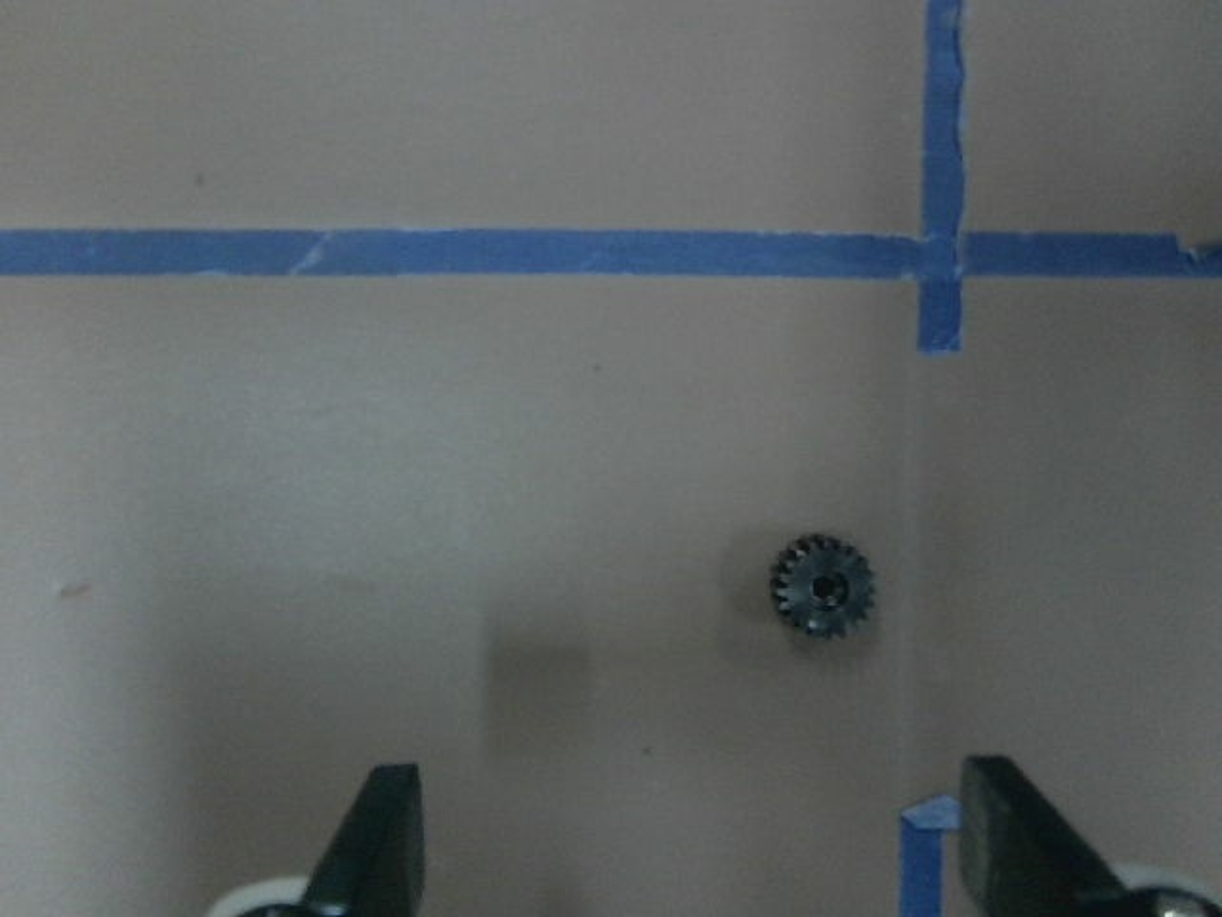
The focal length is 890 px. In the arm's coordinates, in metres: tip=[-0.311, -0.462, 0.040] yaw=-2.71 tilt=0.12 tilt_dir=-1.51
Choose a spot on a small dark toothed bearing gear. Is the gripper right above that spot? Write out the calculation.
Small dark toothed bearing gear: pixel (821, 583)
Spot straight below the gripper: (665, 717)
Gap right in the picture ≈ 0.035 m
Gap up in the picture ≈ 0.030 m
Picture right, in the arm's axes = (cos(yaw), sin(yaw)) = (cos(-2.71), sin(-2.71)) = (-0.908, -0.418)
Picture up, in the arm's axes = (-sin(yaw), cos(yaw)) = (0.418, -0.908)
Move = gap right × picture right + gap up × picture up = 0.035 × (-0.908, -0.418) + 0.030 × (0.418, -0.908) = (-0.019, -0.042) m
Target = tip + move = (-0.311, -0.462) + (-0.019, -0.042) = (-0.330, -0.504) m
Distance to move = √((-0.019)² + (-0.042)²) = 0.046 m
Lined up (within 0.02 m)? 0.046 ≥ 0.02, so no
